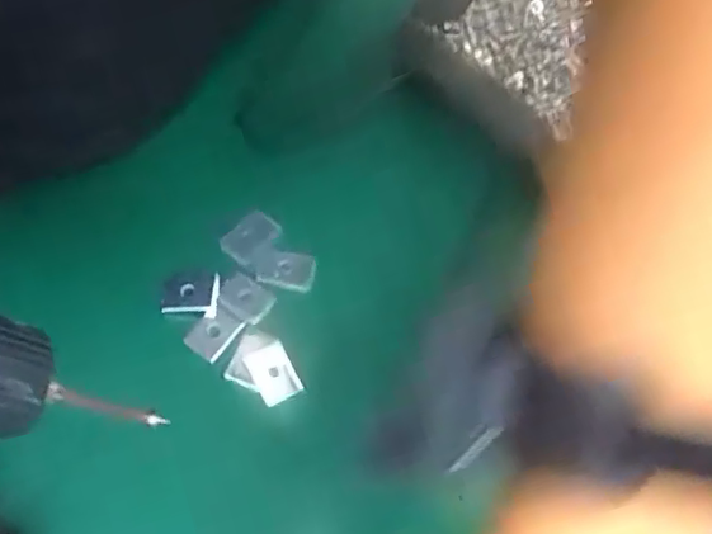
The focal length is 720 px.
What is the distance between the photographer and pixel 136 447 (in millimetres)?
356

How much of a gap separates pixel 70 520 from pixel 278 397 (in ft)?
0.39

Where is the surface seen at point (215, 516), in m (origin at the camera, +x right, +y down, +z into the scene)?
(-0.073, 0.130, 0.352)

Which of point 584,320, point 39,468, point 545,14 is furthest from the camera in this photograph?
point 545,14

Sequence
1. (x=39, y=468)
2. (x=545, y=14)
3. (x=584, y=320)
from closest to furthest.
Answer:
(x=584, y=320) < (x=39, y=468) < (x=545, y=14)

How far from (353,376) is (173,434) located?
0.10 m

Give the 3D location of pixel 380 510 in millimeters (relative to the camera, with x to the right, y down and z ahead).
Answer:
(11, 122, 346)

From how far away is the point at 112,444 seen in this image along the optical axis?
352 mm

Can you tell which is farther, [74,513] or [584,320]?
[74,513]

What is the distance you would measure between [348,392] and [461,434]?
60mm

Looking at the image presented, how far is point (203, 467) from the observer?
0.36 metres

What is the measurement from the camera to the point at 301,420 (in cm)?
36.5

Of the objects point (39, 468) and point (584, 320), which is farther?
point (39, 468)

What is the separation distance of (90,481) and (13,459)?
0.04 m

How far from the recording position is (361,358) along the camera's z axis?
1.202 feet

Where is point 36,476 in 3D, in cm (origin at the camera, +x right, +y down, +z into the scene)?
(-15.7, 10.4, 32.8)

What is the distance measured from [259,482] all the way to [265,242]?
0.12 meters

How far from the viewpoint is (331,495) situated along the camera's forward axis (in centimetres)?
35.3

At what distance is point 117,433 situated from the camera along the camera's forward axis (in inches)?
13.96

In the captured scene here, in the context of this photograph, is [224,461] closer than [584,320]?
No

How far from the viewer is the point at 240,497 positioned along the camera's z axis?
0.36 meters

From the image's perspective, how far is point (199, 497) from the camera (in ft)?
1.17

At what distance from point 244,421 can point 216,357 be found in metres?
0.04
